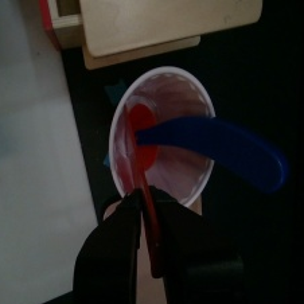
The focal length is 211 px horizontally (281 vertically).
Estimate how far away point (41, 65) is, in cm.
25.0
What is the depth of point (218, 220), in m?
0.37
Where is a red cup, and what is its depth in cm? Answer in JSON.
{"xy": [164, 115], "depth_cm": 25.7}
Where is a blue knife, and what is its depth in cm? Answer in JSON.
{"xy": [225, 152], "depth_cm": 18.2}
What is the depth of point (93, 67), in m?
0.25
